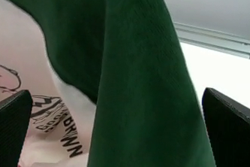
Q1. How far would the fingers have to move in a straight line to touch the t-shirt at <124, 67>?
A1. Roughly 29 millimetres

